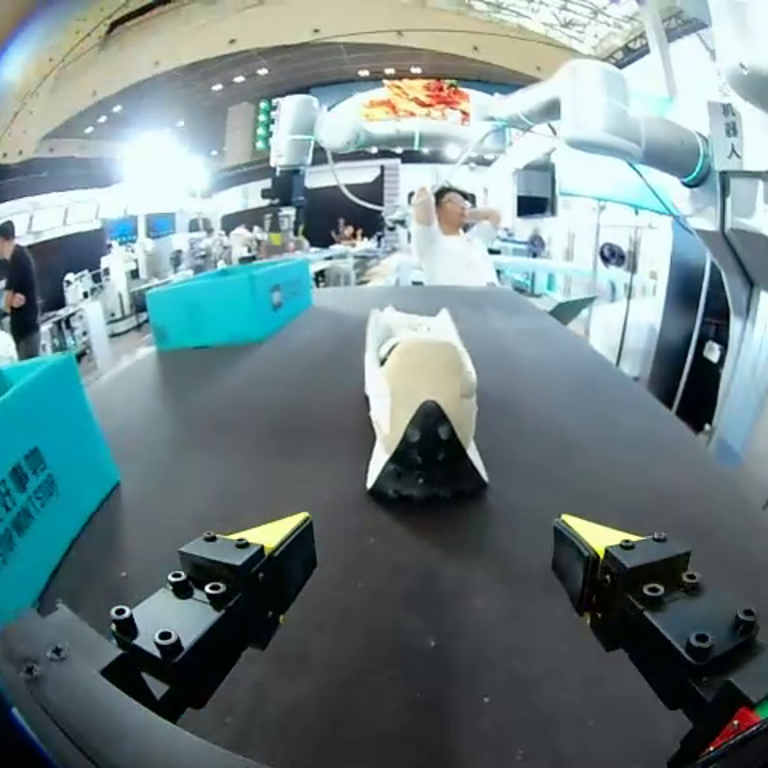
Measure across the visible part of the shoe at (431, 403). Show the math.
Physical size ≈ 7.7 cm
Opposite edges: (368, 405), (476, 402)
Size in the image = √((476 − 368)² + (405 − 402)²) = 108 px
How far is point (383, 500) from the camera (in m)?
0.249
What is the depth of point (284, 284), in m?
0.691
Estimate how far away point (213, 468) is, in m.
0.265
